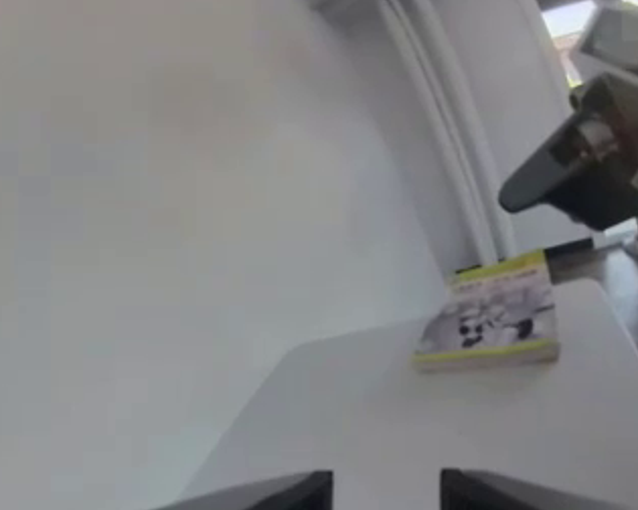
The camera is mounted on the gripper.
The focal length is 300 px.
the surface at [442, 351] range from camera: 335 mm
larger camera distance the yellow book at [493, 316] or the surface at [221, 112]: the surface at [221, 112]
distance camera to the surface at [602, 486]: 113 mm
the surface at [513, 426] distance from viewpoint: 203 mm
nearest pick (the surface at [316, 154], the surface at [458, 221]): the surface at [316, 154]
